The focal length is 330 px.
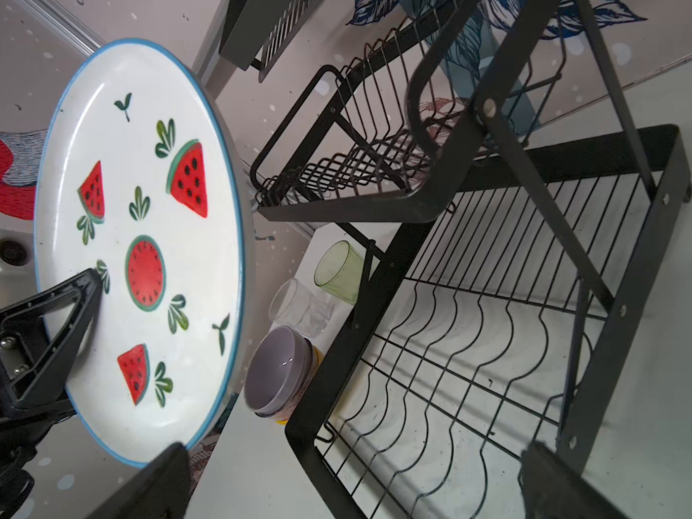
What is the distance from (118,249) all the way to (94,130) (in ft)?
0.231

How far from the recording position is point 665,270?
27.1 centimetres

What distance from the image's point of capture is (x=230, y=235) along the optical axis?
0.484ft

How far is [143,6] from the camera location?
631 mm

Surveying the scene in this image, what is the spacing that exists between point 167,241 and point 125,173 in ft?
0.177

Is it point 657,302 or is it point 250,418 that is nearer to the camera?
point 657,302

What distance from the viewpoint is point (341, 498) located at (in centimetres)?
34.9

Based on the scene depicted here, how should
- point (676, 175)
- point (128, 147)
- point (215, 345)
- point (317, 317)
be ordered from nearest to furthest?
point (215, 345)
point (128, 147)
point (676, 175)
point (317, 317)

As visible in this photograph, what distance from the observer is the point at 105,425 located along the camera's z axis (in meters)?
0.199

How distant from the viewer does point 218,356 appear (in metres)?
0.152

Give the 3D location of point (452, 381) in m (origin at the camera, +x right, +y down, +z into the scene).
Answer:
(0.115, 0.124, 0.352)

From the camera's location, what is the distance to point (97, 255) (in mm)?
216

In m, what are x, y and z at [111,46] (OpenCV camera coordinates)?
(-0.125, -0.107, 0.185)

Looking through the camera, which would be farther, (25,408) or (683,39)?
(683,39)

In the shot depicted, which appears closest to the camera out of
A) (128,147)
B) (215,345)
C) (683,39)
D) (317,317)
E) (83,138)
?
(215,345)

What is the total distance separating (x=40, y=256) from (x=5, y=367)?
7.1 centimetres

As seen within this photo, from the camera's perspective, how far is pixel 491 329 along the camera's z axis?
13.83 inches

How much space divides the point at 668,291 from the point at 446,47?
0.274 metres

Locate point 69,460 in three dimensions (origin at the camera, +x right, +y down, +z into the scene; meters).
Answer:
(-0.511, 0.350, 0.623)

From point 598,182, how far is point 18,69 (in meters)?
0.975

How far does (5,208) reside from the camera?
620mm

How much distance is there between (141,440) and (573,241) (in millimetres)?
269
